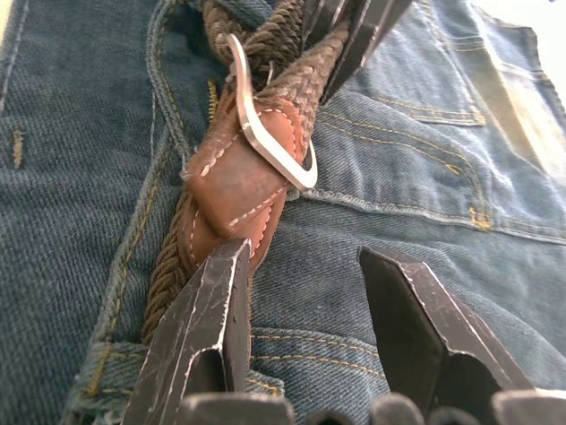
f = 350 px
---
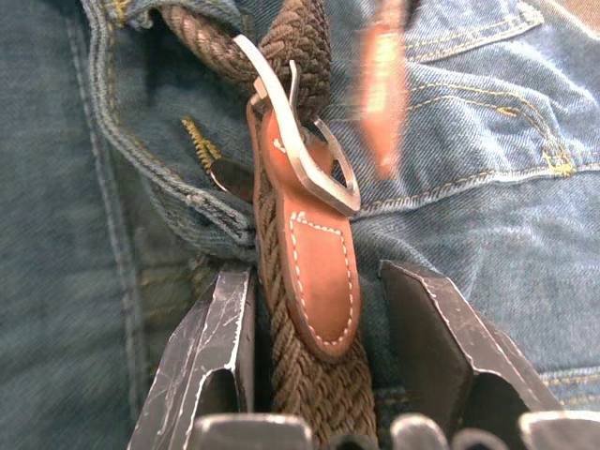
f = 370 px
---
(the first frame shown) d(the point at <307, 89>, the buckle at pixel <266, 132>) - 0.024 m
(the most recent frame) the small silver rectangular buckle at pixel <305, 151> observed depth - 0.083 m
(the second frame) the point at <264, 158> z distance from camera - 0.081 m
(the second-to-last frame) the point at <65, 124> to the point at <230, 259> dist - 0.078 m
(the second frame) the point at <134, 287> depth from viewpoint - 0.091 m
